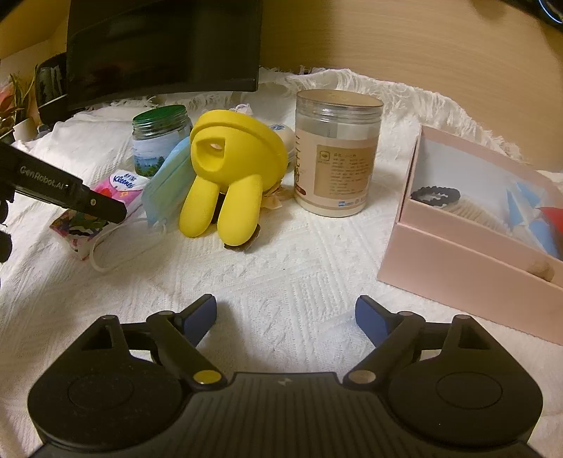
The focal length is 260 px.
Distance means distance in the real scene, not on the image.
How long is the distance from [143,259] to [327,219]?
0.527 feet

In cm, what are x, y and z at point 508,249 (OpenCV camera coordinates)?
(13.2, 0.6, 11.5)

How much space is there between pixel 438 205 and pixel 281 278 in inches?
6.37

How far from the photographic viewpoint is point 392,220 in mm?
232

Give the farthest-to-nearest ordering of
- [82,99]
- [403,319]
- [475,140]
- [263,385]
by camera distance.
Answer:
[82,99], [475,140], [403,319], [263,385]

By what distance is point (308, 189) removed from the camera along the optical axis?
22.7cm

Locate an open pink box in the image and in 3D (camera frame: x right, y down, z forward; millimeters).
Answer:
(475, 225), at (107, -7, 121)

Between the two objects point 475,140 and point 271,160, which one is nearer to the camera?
point 271,160

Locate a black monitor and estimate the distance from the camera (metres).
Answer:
[161,45], 0.315 metres

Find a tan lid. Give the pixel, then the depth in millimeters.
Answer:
[340, 98], 191 millimeters

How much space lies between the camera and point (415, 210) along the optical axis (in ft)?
0.447

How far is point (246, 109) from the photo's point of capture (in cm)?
24.0

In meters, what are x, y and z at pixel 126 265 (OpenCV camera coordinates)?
(-0.128, 0.022, 0.186)

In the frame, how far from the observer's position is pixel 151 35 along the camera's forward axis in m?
0.309

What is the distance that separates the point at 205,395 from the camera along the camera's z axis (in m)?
0.049

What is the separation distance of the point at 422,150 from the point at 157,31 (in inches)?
17.72

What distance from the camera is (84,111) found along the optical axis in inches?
20.65

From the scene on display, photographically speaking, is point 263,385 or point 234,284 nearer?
point 263,385

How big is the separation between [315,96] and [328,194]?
8.3 centimetres

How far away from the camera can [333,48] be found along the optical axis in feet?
1.111

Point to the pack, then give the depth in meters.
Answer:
[115,190], 0.224 meters
